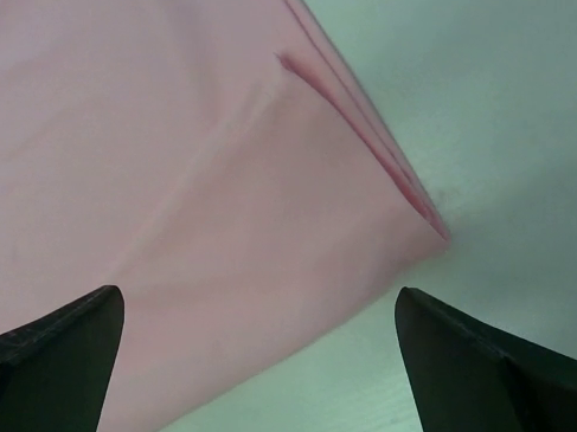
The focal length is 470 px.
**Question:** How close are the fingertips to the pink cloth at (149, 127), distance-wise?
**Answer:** I estimate 18.2 cm.

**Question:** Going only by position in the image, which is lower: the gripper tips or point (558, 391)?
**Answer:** Point (558, 391) is lower in the image.

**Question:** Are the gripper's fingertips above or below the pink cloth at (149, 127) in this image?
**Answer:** The gripper's fingertips appear below the pink cloth at (149, 127) in the image.

